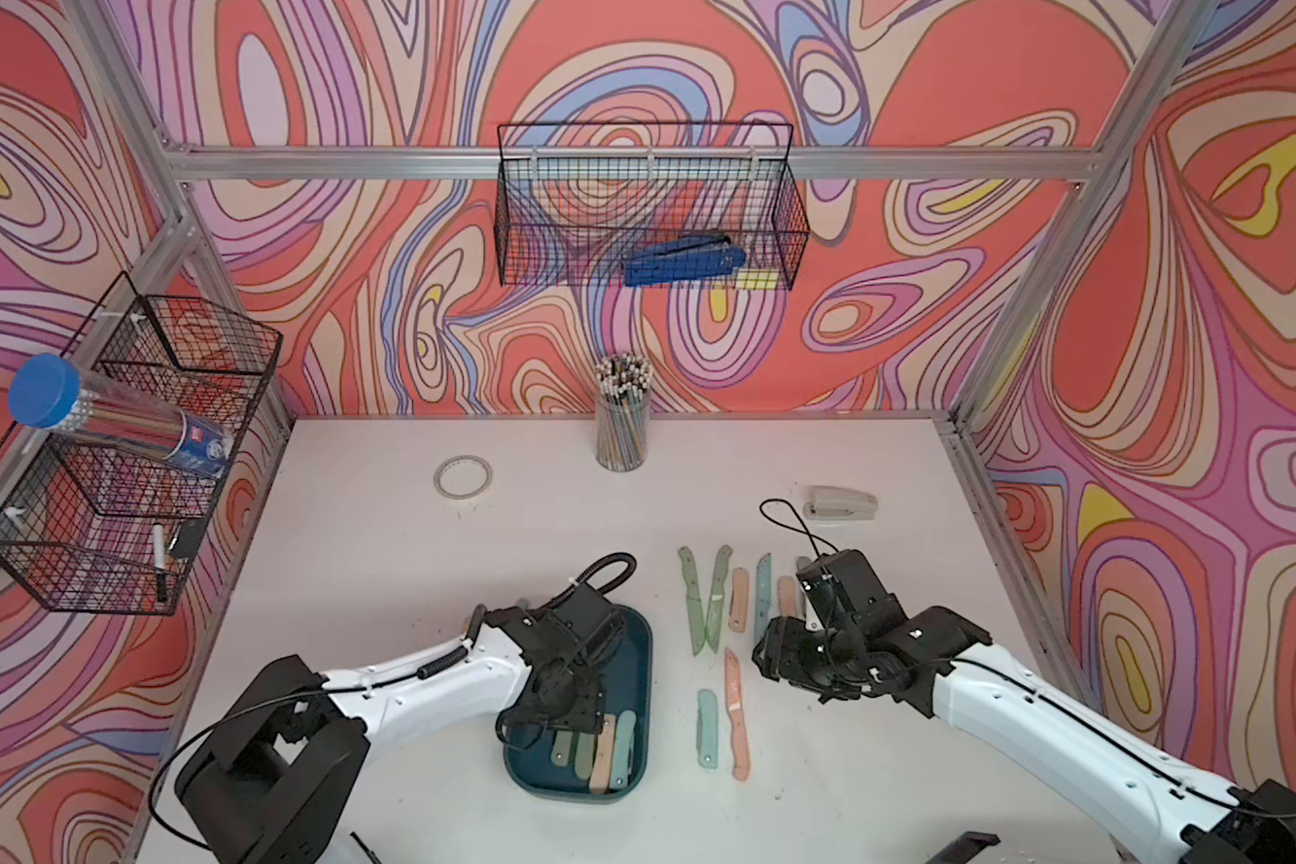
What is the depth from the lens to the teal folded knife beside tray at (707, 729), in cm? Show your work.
Opposite edges: (707, 688), (707, 770)
Real size ~ 9.8 cm
Size in pixels = 770 - 688 = 82 px
Focal length ~ 710 px
Depth = focal length * real size / size in pixels = 710 * 9.8 / 82 = 84.9 cm
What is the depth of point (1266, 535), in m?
0.703
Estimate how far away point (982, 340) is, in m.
1.167
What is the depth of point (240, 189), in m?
0.946
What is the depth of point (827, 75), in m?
0.867
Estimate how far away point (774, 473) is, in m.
1.158
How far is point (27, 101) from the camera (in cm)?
70.8
